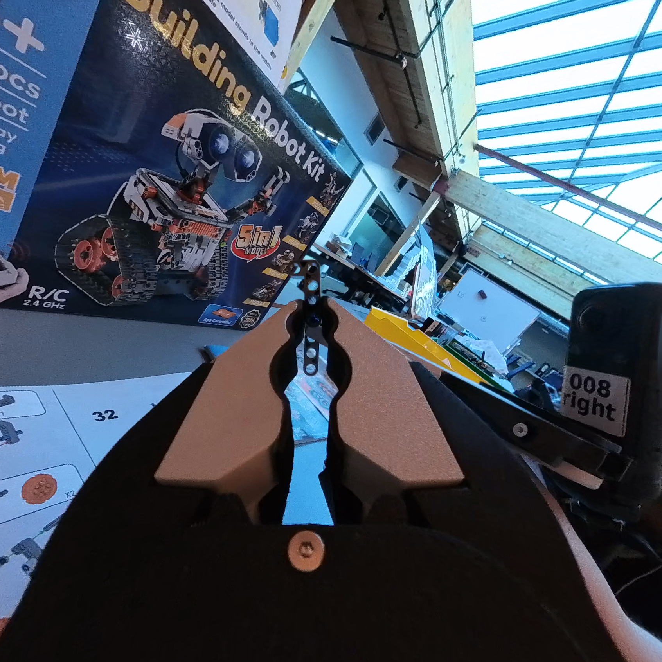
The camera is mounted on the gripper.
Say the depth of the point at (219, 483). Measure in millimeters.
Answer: Somewhere near 63 millimeters.
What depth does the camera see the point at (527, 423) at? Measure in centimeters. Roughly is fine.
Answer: It's 13 centimeters away.
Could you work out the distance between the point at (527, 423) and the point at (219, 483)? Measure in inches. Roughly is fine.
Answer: About 5 inches.
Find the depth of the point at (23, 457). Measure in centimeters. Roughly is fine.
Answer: 13 centimeters.
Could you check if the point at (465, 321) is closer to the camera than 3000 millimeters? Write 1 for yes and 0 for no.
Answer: 0
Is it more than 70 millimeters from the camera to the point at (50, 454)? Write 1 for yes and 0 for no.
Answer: 1
